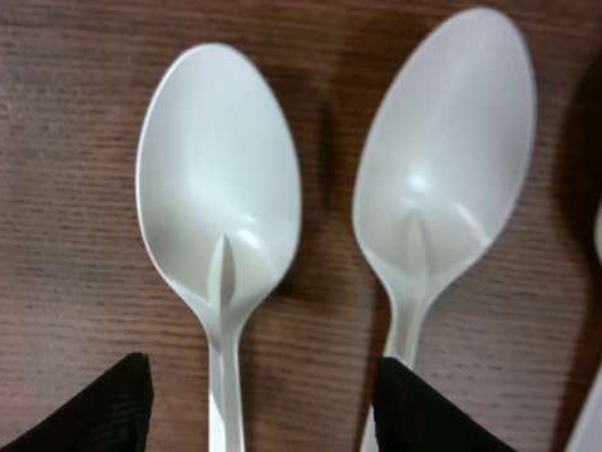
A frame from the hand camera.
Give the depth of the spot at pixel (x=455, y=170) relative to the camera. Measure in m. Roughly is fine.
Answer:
0.09 m from the camera.
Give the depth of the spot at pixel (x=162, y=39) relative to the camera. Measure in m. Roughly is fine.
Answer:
0.09 m from the camera.
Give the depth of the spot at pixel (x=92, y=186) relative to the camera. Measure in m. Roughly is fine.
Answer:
0.10 m from the camera.
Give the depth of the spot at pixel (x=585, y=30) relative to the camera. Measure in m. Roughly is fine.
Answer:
0.10 m from the camera.
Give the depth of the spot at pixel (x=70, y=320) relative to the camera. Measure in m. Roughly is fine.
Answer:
0.11 m from the camera.
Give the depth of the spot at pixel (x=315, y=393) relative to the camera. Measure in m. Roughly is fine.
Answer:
0.12 m from the camera.
